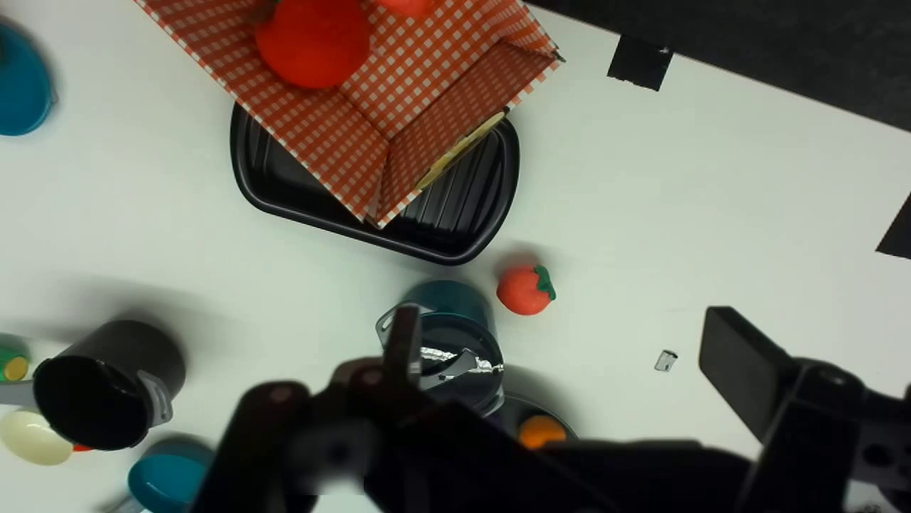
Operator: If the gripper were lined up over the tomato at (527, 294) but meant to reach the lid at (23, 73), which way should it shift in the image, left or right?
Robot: left
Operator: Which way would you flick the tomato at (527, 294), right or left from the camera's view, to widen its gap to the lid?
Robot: right
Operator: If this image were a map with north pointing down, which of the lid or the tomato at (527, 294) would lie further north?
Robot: the tomato
